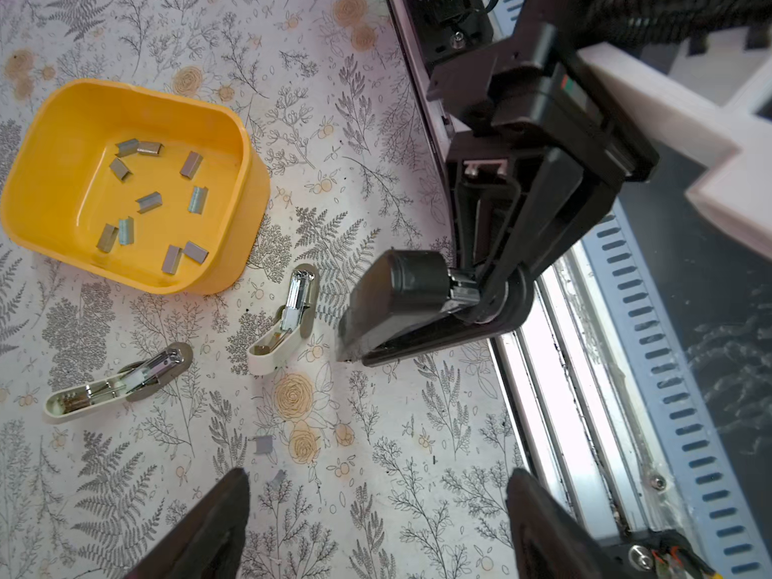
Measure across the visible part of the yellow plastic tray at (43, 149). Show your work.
True size ≈ 24.8 cm
Edge pixels: (22, 145), (259, 224)
Apparent size = √((259 − 22)² + (224 − 145)²) = 250 px
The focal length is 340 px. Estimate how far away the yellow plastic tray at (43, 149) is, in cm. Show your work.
Depth = focal length × true size / apparent size = 340 × 24.8 / 250 = 33.7 cm
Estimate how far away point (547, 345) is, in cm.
28.3
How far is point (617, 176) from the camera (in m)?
0.146
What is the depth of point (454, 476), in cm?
27.8
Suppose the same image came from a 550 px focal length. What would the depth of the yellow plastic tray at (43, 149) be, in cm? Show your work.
Depth = focal length × true size / apparent size = 550 × 24.8 / 250 = 54.6 cm
